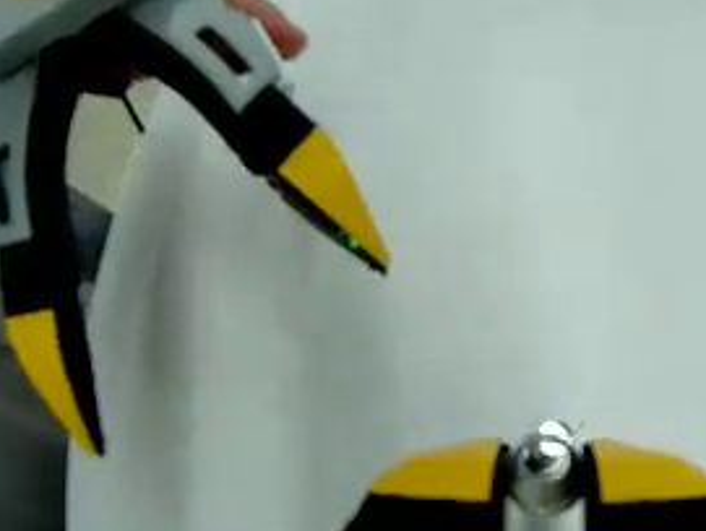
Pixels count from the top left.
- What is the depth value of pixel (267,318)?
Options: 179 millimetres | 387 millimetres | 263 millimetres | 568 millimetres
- 263 millimetres
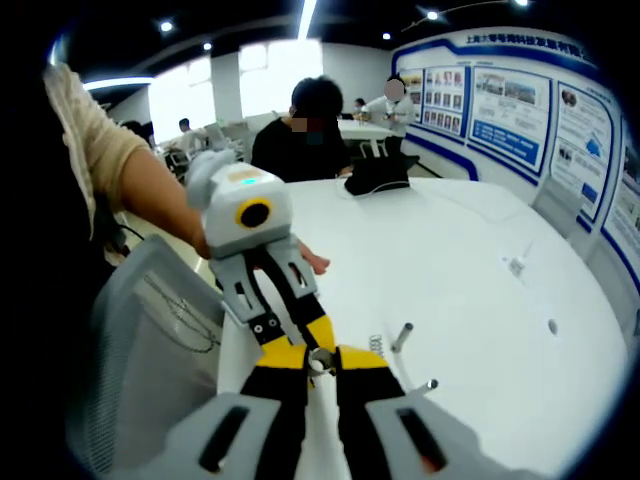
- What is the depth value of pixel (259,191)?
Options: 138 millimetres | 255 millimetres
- 138 millimetres
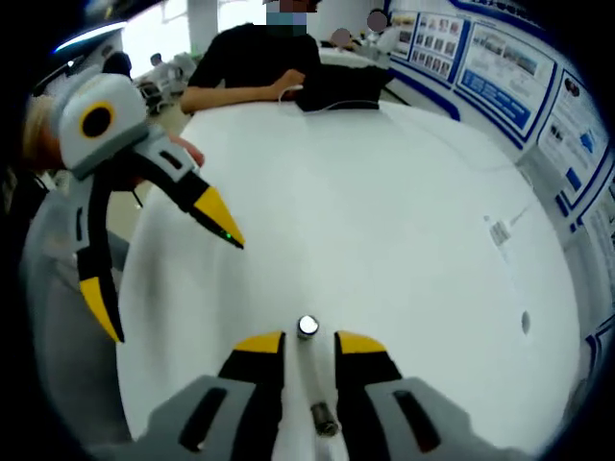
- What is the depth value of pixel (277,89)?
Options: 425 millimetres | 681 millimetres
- 425 millimetres
